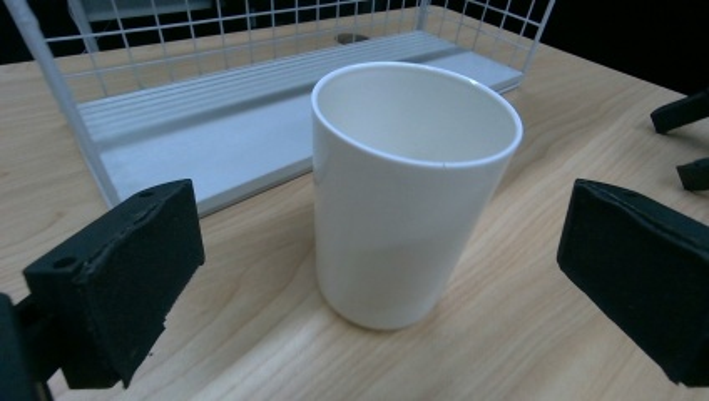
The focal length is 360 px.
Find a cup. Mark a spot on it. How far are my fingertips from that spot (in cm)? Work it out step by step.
Where the fingertips would meet: at (387, 207), depth ~ 11.2 cm
Cup: at (413, 192), depth ~ 11.2 cm
Forward = object depth - fingertip depth = 11.2 - 11.2 = 0.0 cm
Right of the fingertips ~ 0.8 cm
Down from the fingertips ~ -0.4 cm
Distance = sqrt(forward**2 + right**2 + down**2) = sqrt(0.0**2 + 0.8**2 + (-0.4)**2) = 0.9 cm
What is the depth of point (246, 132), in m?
0.260
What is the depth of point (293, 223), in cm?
22.0
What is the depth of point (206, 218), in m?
0.216
